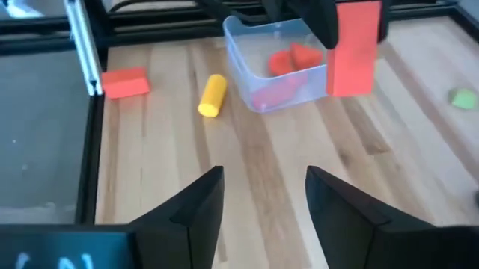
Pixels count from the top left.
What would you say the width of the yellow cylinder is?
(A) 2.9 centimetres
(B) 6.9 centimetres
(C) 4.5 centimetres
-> (A)
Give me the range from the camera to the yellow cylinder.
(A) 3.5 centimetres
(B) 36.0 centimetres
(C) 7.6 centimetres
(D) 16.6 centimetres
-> (B)
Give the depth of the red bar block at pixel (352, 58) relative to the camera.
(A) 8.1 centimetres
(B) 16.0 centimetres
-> (B)
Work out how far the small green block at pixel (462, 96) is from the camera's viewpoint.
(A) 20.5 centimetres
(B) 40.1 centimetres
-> (B)
